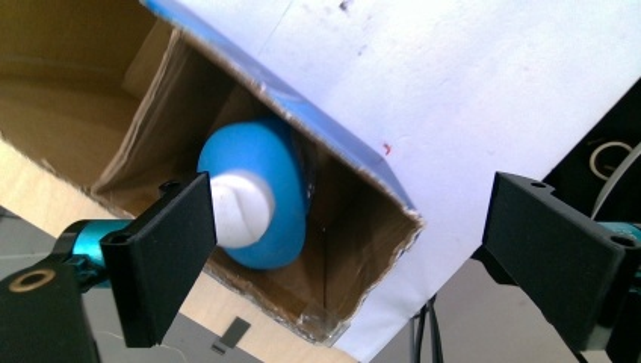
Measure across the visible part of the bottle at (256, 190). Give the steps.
Actual span ≈ 7.9 cm
Edges: (239, 123), (277, 267)
Span in the image = √((277 - 239)² + (267 - 123)²) = 149 px
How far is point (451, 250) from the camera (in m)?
0.349
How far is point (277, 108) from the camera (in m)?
0.156
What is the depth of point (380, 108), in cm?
31.4
